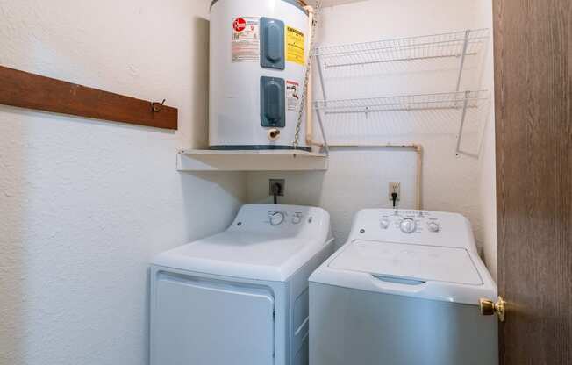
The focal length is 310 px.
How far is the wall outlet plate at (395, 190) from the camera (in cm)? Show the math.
Edge pixels: (397, 182), (396, 200)
True span ≈ 11.1 cm
Span in the image = √((397 − 396)² + (200 − 182)²) = 18 px
Distance from the camera = focal length × true span ÷ span in the image = 310 × 11.1 ÷ 18 = 191.2 cm
